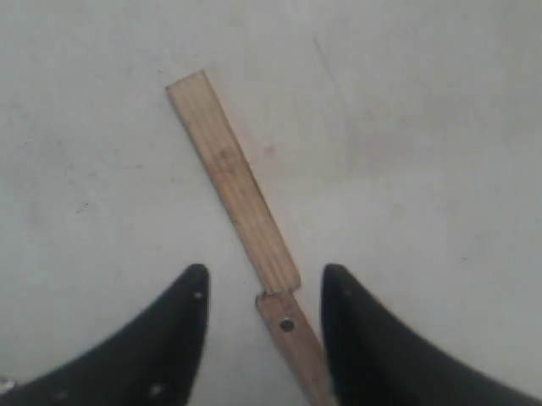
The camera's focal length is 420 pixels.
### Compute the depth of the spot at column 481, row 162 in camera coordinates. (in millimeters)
192 millimeters

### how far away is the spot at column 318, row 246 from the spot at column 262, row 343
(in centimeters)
6.2 centimeters

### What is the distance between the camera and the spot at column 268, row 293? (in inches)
8.0 inches

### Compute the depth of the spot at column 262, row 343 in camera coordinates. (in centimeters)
21.9 centimeters

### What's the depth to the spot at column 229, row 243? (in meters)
0.204 meters

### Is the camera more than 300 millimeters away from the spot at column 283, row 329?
no

